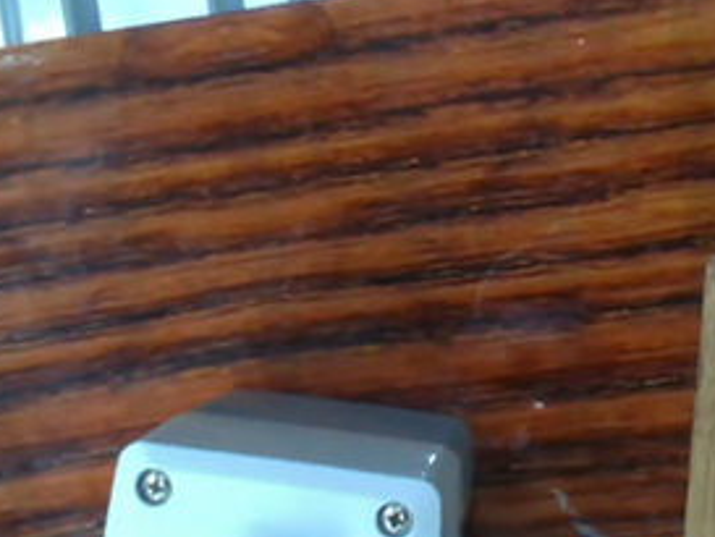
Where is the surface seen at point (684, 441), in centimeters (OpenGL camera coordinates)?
(8.7, -4.6, -30.6)

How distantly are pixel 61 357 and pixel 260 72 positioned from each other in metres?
0.096

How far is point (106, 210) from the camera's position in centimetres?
33.2

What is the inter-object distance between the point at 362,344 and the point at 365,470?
0.239 ft

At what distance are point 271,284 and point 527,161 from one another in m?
0.077

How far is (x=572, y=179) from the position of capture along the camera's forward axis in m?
0.308

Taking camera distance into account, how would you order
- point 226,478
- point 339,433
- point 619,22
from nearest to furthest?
point 226,478 → point 339,433 → point 619,22

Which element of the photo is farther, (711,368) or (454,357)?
(454,357)

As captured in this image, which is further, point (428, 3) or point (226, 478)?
point (428, 3)

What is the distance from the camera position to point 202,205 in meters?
0.327

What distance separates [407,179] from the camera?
31.6 centimetres

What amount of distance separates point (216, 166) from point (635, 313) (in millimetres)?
119

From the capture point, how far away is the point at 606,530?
31.2 cm

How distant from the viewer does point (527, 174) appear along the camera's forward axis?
310 millimetres

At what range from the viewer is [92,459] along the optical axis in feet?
1.107

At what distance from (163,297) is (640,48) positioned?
5.69 inches

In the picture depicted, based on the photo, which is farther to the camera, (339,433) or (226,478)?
(339,433)

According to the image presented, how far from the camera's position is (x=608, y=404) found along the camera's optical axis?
12.20 inches

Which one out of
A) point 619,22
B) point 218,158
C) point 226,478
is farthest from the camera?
point 218,158

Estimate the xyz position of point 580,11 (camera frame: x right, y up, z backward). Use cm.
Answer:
(5.8, 6.7, -30.5)

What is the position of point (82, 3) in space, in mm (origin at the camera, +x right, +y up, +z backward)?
(-73, 71, -330)

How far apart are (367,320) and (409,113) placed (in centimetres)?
5.7

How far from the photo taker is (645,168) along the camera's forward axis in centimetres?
30.4
